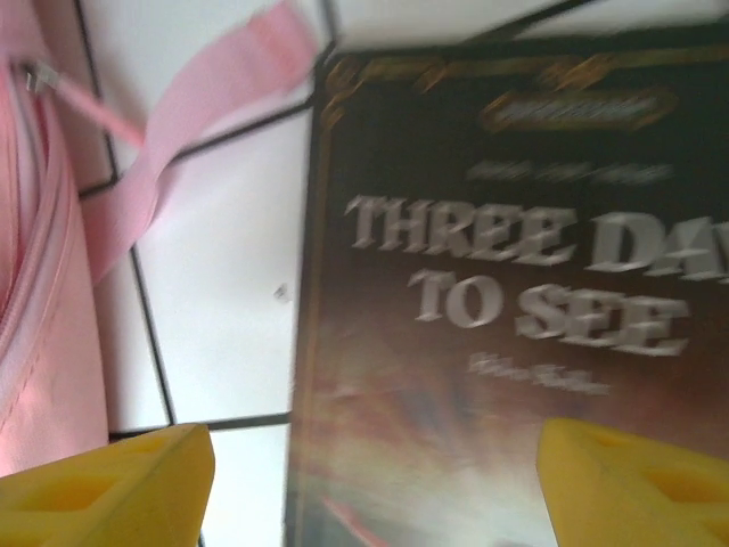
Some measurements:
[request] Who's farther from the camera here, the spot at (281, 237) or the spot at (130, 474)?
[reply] spot at (281, 237)
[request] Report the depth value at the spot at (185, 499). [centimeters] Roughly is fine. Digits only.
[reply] 8
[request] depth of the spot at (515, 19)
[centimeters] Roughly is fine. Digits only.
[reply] 12
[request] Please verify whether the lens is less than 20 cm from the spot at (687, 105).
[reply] Yes.
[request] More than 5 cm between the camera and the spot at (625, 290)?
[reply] Yes.
